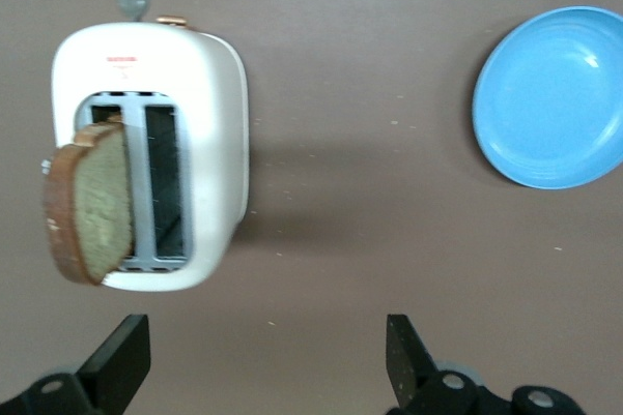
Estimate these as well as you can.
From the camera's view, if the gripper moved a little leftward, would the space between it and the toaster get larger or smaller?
Smaller.
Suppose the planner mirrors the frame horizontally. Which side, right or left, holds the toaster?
Right.
